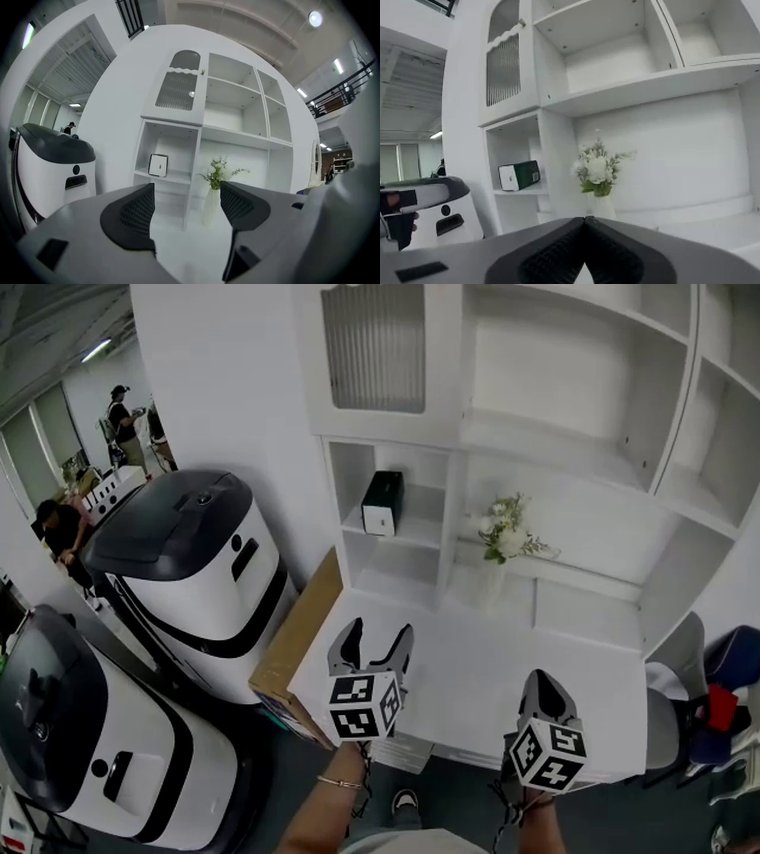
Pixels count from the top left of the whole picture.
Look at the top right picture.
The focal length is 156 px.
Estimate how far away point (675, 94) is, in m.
0.489
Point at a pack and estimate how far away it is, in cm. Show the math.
Position in the image: (518, 175)
Opposite edges: (517, 163), (522, 189)
Span in pixels = sqrt((522 - 517)**2 + (189 - 163)**2) = 26 px
Physical span ~ 8.5 cm
Distance = focal length * physical span / span in pixels = 156 * 8.5 / 26 = 51.0 cm
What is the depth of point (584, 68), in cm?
65.1
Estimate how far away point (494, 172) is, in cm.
53.7
